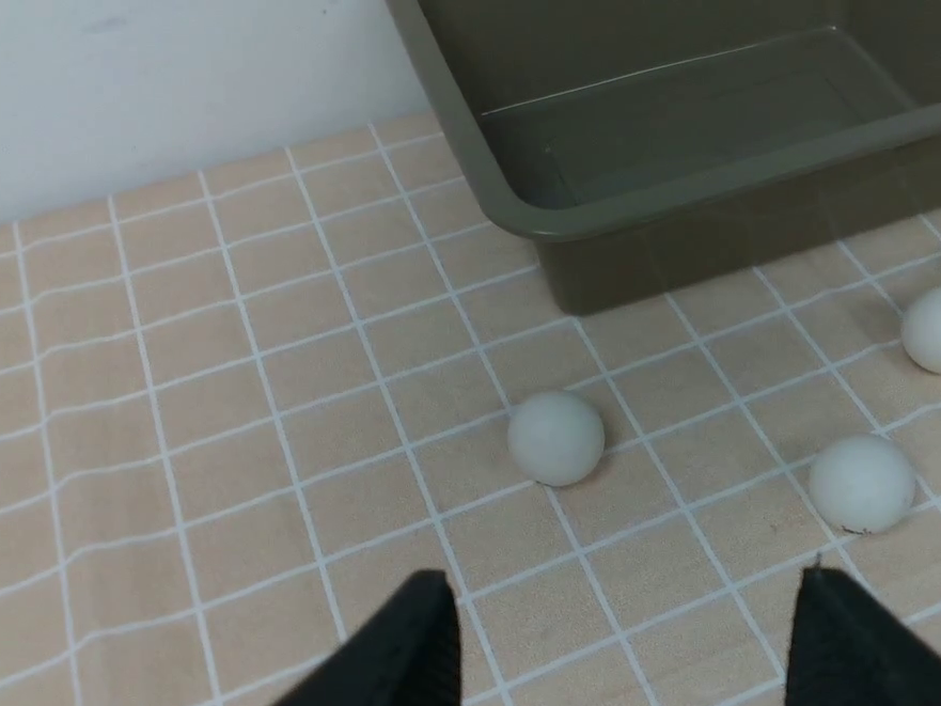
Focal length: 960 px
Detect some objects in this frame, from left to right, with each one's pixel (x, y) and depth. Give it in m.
white ball: [557, 438]; 0.382 m
white ball: [860, 484]; 0.366 m

